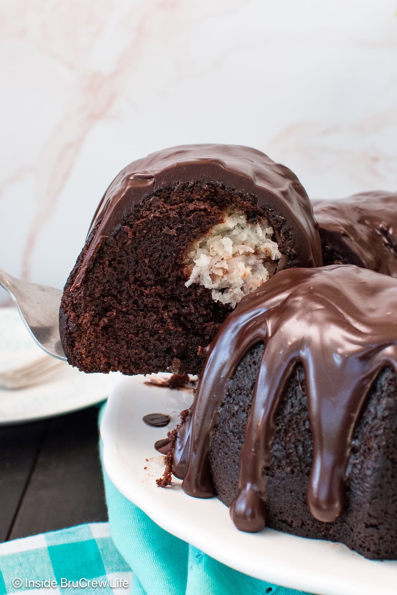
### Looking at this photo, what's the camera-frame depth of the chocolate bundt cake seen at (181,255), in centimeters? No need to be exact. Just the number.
29

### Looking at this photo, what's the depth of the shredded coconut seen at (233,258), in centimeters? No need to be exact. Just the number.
29

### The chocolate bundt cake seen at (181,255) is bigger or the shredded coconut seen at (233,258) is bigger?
chocolate bundt cake

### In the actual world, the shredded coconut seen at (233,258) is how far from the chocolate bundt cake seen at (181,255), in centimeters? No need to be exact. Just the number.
2

